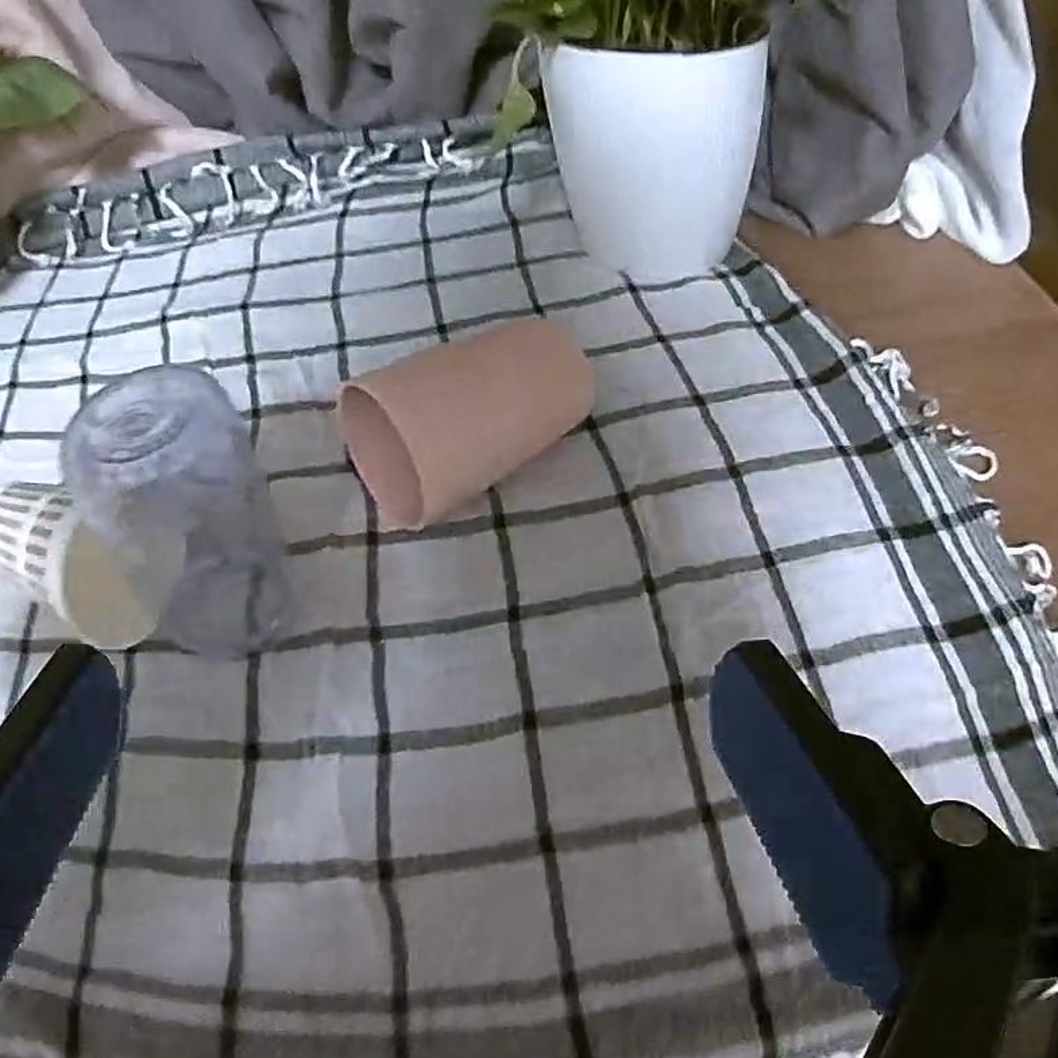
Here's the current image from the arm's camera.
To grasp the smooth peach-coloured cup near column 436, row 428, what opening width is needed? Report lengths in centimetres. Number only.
6.5
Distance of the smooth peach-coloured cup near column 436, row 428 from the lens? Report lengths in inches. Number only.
13.7
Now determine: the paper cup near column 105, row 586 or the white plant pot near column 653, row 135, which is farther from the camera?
white plant pot
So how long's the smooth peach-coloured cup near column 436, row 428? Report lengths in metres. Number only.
0.122
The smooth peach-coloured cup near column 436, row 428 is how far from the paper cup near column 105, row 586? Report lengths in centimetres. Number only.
15.8
